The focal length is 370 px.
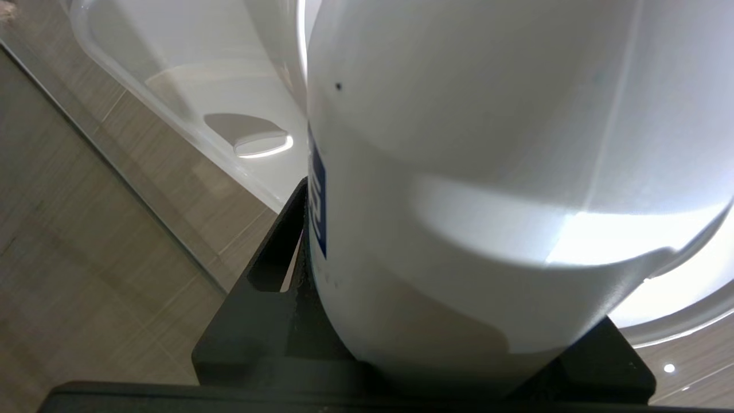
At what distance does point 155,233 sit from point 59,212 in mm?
188

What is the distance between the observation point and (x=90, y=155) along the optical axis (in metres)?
0.60

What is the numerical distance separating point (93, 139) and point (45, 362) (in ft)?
1.64

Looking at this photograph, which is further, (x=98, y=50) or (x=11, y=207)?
(x=11, y=207)

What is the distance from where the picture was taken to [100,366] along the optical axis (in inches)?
28.33

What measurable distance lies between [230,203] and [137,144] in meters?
0.18

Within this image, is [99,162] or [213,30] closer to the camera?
[213,30]

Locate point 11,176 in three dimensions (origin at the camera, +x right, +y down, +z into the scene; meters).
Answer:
(-0.624, -0.049, 0.637)

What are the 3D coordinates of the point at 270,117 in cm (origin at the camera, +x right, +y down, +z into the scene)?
(-6.3, -5.6, 23.5)

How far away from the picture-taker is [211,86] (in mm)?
234

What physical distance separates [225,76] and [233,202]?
387 mm

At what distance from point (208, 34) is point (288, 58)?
5.3 cm

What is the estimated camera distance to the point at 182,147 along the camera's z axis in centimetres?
57.0

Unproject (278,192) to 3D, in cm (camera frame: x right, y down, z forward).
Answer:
(-6.3, -0.9, 25.7)

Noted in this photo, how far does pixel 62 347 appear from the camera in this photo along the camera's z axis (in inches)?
28.44

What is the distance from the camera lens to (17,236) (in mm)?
671

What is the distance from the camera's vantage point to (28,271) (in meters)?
0.69

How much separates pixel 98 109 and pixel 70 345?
478 mm

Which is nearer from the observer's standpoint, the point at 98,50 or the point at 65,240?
the point at 98,50

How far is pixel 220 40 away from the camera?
0.22 metres

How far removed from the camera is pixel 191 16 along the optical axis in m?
0.22
